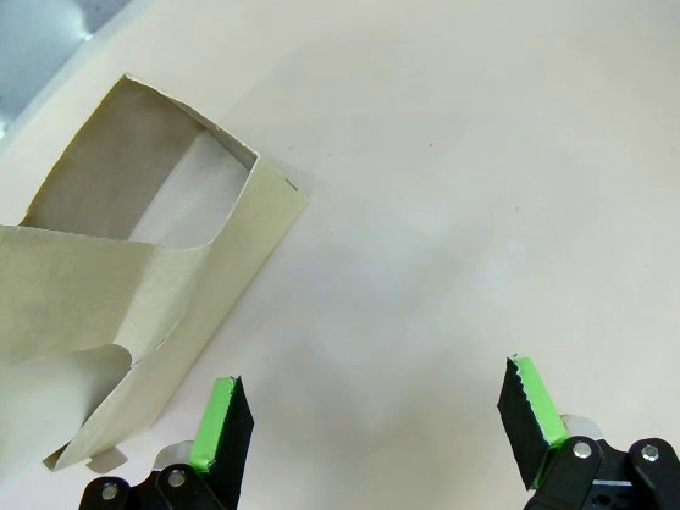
**Point (156, 480) — depth?**
8.9 centimeters

**Camera distance of point (245, 129)?**
26.2 centimeters

**What's the depth to point (536, 127)?**
23.2 centimeters

